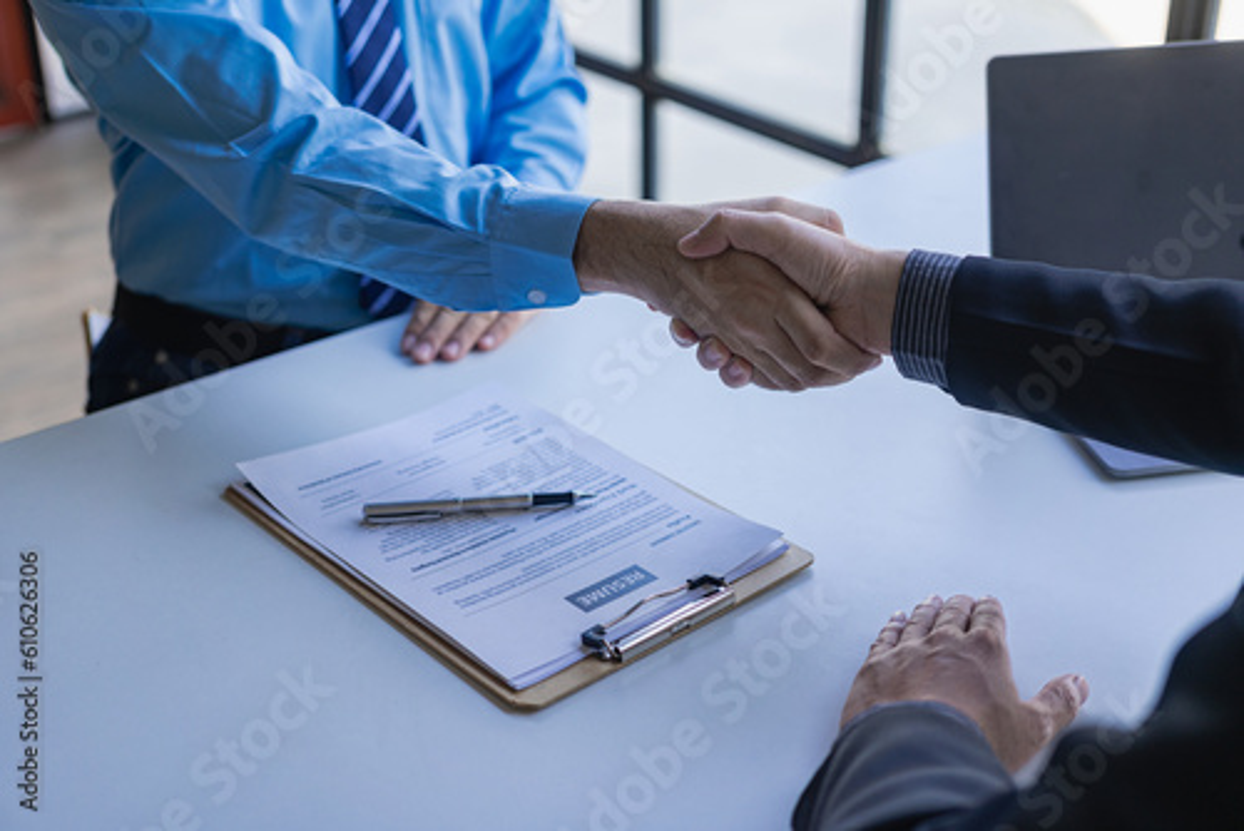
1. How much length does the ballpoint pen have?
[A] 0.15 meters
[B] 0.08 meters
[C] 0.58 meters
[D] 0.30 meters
A
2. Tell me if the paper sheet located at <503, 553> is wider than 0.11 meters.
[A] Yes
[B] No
A
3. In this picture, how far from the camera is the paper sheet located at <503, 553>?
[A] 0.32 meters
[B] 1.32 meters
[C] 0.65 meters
B
